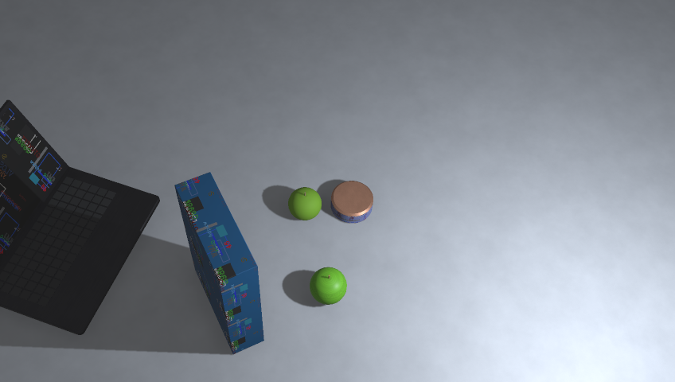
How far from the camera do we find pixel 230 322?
3.887ft

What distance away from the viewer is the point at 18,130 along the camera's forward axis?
4.503 ft

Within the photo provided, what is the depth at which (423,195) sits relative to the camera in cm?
150.8

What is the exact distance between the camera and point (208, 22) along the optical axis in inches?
68.86

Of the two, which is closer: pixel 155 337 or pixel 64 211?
pixel 155 337

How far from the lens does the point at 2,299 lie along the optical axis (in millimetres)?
1322

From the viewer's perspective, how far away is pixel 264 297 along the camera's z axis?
1.364m

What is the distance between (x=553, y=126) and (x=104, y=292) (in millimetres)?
1011

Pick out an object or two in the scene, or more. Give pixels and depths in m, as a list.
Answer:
- laptop (60, 229): 1.407 m
- can (352, 201): 1.449 m
- box (222, 261): 1.073 m

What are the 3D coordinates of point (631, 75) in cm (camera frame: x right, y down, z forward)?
(69.7, -27.5, 172.6)

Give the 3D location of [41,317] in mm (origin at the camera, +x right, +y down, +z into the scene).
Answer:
(-531, 227, 1307)

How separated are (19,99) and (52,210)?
12.61 inches

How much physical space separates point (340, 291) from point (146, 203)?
43.5 centimetres

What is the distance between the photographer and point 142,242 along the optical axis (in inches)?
55.68

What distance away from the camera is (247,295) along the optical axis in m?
1.136

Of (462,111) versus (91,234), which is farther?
(462,111)

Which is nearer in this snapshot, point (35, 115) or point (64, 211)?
point (64, 211)

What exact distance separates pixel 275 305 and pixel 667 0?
51.41 inches
